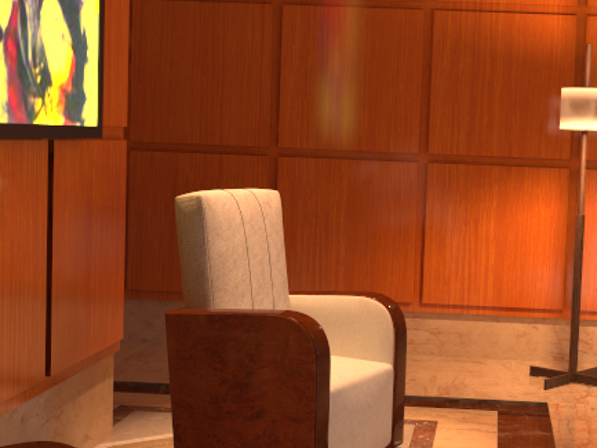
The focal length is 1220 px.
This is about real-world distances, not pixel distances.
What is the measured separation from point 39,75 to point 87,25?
1.44 feet

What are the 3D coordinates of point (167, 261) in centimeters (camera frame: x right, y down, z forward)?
(-70, 20, 671)

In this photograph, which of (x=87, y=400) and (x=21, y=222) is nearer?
(x=21, y=222)

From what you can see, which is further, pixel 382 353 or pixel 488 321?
pixel 488 321

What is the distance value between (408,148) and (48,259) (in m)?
2.83

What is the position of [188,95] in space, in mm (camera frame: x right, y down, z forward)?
(-578, -681, 6631)

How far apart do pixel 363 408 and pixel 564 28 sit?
9.62 feet

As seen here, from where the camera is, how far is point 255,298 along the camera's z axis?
432 centimetres

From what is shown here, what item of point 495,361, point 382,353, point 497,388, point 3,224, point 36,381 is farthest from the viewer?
point 495,361

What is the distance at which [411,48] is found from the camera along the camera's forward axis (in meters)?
6.42

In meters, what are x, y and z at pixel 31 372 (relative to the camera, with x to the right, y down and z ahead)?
(-0.81, 0.45, 3.83)

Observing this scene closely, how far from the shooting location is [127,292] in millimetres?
6780

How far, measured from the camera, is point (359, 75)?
21.2 feet

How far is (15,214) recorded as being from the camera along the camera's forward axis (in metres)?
3.67

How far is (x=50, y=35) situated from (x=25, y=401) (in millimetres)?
1113

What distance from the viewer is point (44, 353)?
3937 mm

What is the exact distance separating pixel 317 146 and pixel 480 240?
100 centimetres

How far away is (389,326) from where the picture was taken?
14.5 feet

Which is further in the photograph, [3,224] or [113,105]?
[113,105]

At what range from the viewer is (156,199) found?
22.0ft

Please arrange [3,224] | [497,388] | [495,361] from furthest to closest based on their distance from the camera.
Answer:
1. [495,361]
2. [497,388]
3. [3,224]

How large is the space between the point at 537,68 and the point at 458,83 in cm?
42

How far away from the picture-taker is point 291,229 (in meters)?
6.59
